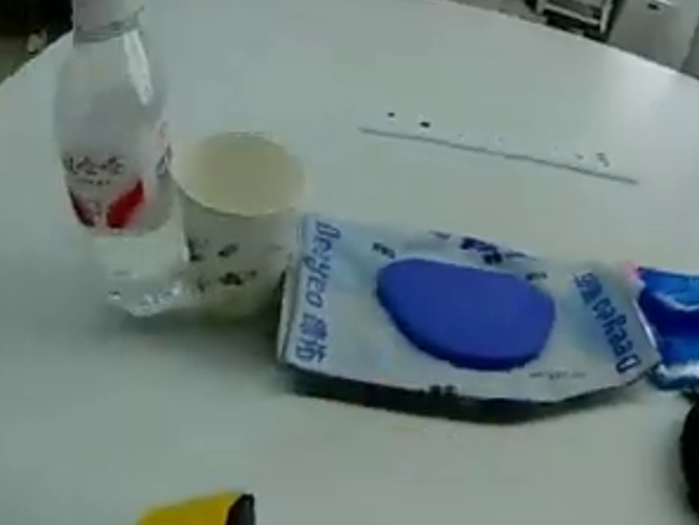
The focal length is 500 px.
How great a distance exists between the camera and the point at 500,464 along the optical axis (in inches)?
8.69

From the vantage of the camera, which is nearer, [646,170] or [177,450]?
[177,450]

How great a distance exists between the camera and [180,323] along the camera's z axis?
0.875 ft

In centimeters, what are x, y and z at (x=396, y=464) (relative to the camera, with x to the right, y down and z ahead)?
(1.8, 9.4, 22.0)

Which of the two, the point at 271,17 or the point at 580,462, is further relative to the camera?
the point at 271,17

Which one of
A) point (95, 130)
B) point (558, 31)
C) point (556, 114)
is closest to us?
point (95, 130)

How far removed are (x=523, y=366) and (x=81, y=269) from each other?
0.277 m

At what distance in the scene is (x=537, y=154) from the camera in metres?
0.454

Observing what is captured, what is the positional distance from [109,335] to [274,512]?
0.133m

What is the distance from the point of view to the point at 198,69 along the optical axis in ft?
1.650

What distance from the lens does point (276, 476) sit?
211mm

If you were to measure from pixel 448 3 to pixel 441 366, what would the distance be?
0.833 meters

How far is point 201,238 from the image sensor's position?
221 millimetres

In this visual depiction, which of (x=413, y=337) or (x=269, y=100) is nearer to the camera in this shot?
(x=413, y=337)

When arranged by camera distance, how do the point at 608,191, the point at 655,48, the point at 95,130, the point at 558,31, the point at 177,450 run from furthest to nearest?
the point at 655,48 → the point at 558,31 → the point at 608,191 → the point at 177,450 → the point at 95,130

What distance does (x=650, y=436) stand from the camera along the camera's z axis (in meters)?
0.234

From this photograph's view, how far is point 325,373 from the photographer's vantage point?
23.8 cm

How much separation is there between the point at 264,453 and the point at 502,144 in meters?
0.365

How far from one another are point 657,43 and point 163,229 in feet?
11.570

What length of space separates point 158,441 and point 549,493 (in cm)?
19.1

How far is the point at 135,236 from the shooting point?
0.222 meters

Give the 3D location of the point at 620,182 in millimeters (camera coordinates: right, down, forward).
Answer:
(268, -84, 443)

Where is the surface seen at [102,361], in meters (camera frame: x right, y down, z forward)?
(-0.138, 0.049, 0.244)
